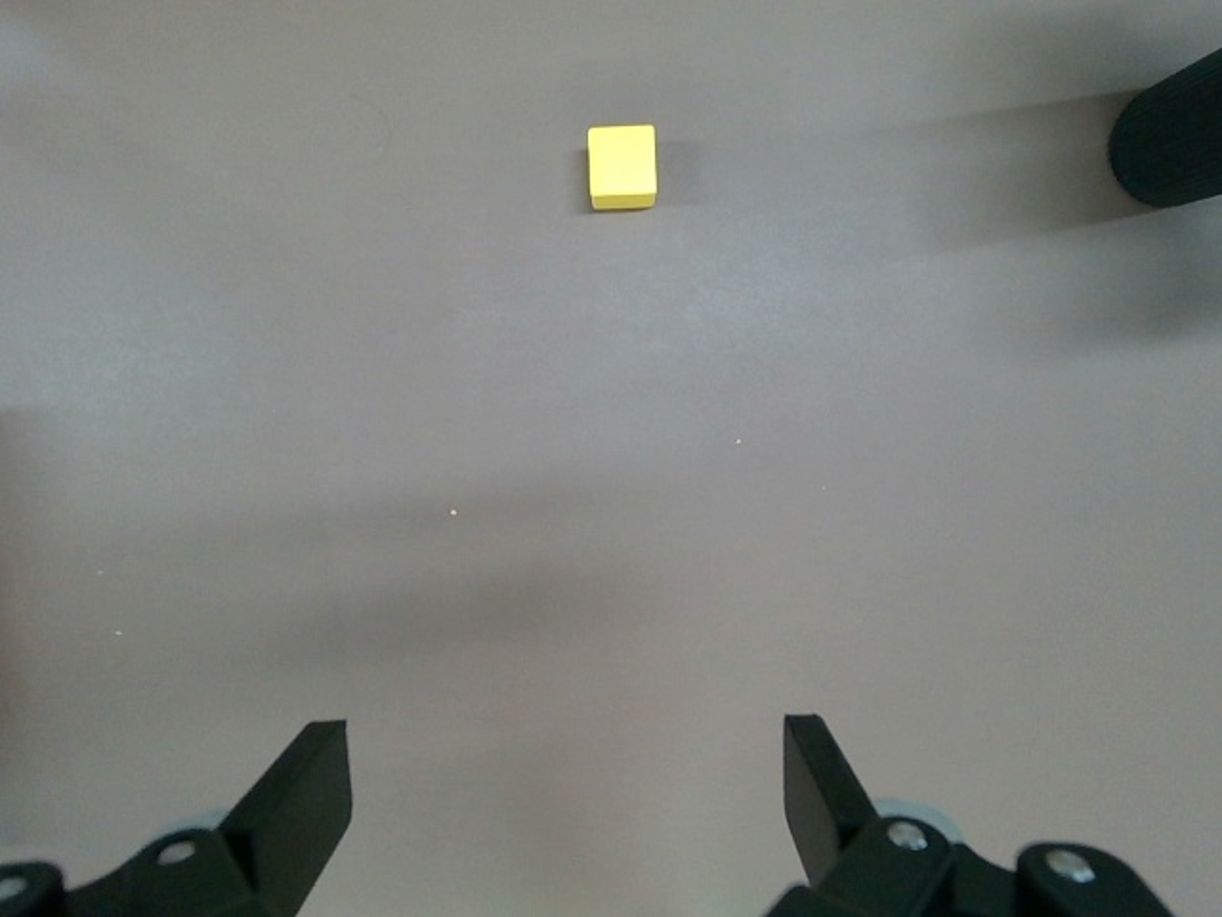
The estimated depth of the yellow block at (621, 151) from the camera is 21.4 in.
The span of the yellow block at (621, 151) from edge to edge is 1.9 in.
